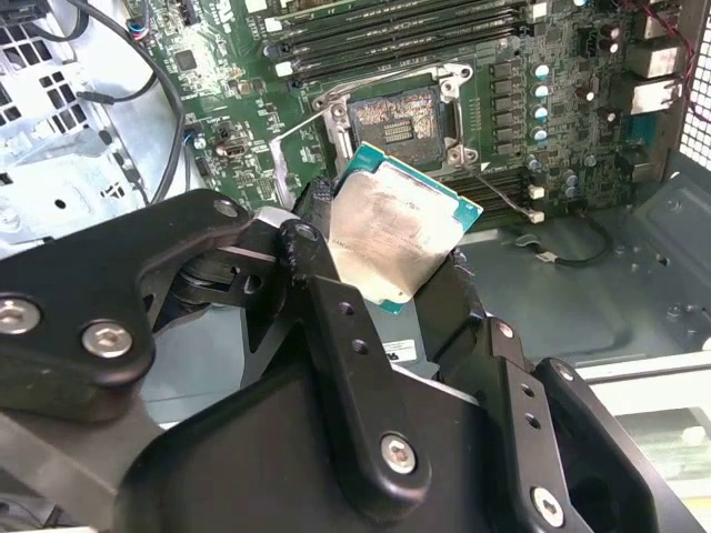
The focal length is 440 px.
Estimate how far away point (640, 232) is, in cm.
27.1
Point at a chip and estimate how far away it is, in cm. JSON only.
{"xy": [183, 58], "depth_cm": 27.0}
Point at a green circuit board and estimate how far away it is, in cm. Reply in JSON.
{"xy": [250, 63], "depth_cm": 27.2}
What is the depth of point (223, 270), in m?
0.102
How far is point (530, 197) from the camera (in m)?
0.309
